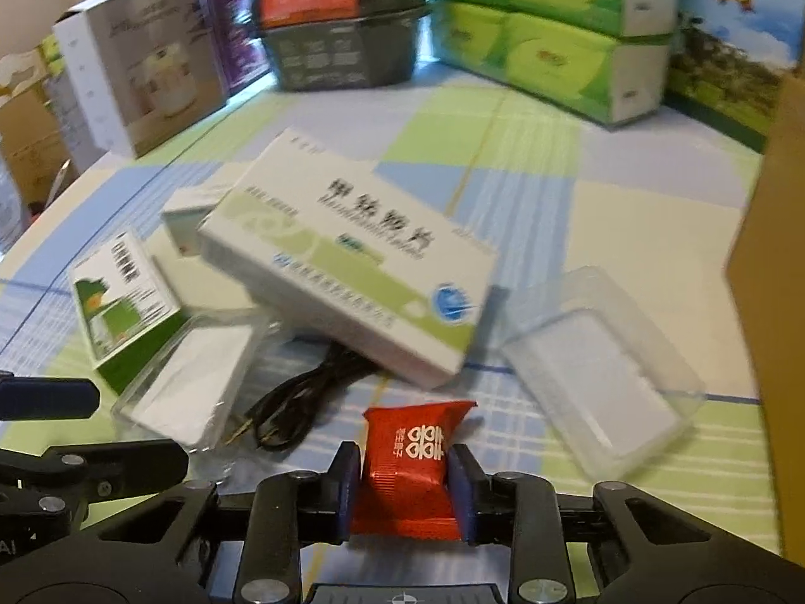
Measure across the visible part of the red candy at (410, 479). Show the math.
Physical size ≈ 4.1 cm
Edge pixels: (406, 538), (417, 405)
Size in the image = √((417 - 406)² + (538 - 405)²) = 133 px
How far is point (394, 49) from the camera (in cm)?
42.0
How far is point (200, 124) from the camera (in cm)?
45.6
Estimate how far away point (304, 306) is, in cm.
19.0
